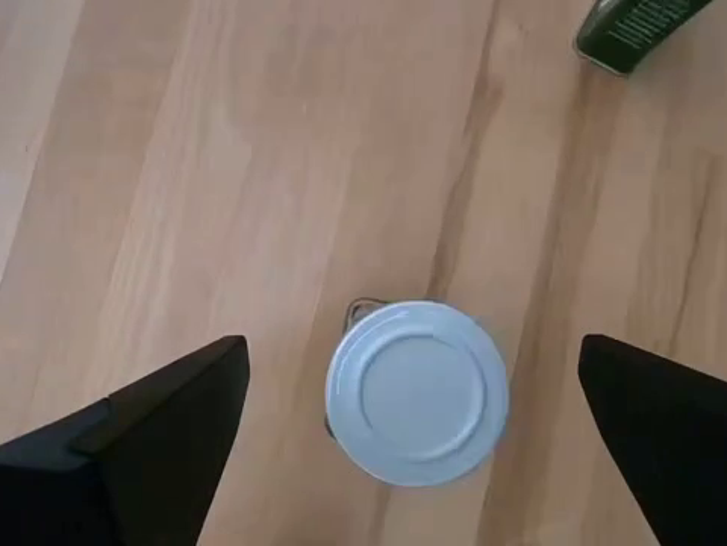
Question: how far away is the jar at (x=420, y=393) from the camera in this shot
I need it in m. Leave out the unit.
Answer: 0.115

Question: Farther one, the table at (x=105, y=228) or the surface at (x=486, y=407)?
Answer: table at (x=105, y=228)

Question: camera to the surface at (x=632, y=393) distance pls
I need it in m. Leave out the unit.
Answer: 0.086

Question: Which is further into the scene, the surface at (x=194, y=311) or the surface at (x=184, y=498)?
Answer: surface at (x=194, y=311)

